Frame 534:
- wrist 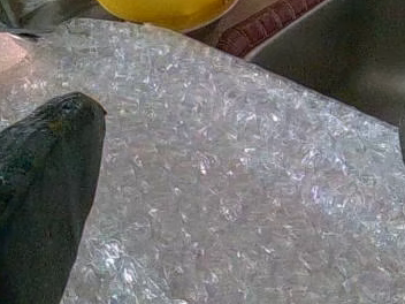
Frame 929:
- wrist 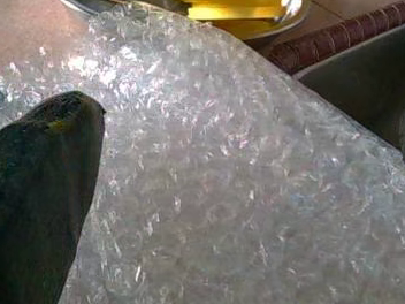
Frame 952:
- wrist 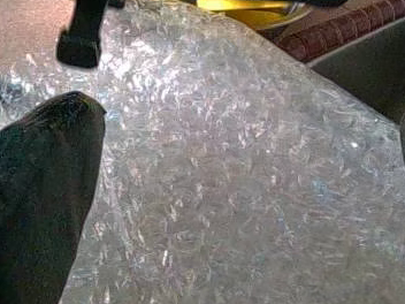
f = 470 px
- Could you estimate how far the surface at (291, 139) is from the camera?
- 0.162 m
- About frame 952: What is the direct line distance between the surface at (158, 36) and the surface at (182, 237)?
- 0.095 m
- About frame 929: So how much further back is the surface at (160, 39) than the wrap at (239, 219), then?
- 0.051 m
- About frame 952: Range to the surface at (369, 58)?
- 0.358 m
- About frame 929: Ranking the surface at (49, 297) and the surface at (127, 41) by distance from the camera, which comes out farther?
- the surface at (127, 41)
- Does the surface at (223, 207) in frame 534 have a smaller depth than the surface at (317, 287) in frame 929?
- no
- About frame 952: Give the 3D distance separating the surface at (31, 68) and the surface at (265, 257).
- 0.124 m
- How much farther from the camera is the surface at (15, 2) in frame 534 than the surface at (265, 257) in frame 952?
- 0.173 m
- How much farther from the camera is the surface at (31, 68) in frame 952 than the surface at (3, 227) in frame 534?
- 0.126 m
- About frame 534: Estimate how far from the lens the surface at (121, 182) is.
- 0.164 m
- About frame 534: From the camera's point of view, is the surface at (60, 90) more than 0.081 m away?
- yes
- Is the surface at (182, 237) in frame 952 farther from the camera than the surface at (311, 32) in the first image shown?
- no
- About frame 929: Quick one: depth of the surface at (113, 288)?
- 0.123 m
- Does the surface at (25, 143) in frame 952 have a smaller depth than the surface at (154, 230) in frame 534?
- yes
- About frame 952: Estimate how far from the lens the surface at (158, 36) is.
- 0.193 m
